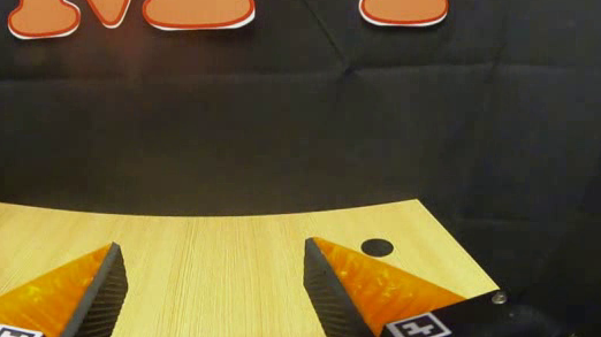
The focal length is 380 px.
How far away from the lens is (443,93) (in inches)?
23.47

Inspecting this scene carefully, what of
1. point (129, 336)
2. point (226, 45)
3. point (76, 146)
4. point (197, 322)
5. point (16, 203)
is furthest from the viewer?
point (16, 203)

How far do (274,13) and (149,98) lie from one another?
22.9 cm

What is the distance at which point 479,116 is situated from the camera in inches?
25.35

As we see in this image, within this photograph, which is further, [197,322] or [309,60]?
[309,60]

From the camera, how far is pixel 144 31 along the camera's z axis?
42.9cm

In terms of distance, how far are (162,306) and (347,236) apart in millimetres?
322

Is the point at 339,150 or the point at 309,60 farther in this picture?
the point at 339,150

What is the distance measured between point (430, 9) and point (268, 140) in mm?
348

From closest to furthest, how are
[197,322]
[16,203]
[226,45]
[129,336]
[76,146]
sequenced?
[129,336], [197,322], [226,45], [76,146], [16,203]

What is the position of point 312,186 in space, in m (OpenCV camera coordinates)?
(0.022, 0.037, 0.648)

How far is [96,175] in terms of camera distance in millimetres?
554

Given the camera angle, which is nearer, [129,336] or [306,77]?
[129,336]

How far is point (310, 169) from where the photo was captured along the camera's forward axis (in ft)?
2.046

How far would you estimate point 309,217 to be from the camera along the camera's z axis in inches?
26.58

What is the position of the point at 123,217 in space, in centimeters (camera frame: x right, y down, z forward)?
(-31.0, 11.5, 61.2)

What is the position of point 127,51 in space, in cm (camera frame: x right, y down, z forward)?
(-23.6, -18.0, 44.0)

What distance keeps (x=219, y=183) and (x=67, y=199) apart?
0.940 ft

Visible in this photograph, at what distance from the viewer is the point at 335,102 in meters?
0.559

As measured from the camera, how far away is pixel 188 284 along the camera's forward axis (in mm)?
489

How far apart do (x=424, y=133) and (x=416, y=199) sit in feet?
0.545

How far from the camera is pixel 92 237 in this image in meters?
0.544

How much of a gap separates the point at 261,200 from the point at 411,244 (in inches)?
10.87
